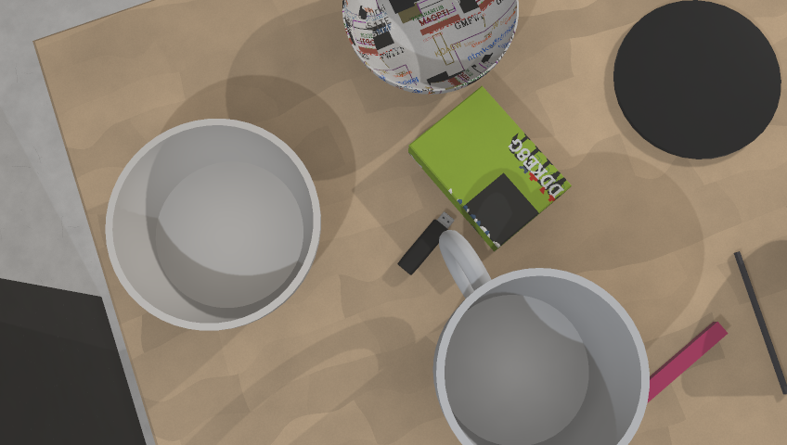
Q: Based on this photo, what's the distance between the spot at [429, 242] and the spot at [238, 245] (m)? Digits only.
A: 0.112
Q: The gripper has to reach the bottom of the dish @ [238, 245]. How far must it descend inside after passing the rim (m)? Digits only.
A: 0.040
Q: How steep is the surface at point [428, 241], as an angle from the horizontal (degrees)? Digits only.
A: 1
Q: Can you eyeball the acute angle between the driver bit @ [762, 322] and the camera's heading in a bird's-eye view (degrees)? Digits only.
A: 12
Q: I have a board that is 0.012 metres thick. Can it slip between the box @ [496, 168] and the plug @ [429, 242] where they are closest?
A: no
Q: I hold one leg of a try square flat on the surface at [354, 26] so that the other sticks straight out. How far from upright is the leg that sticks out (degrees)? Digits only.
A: 62
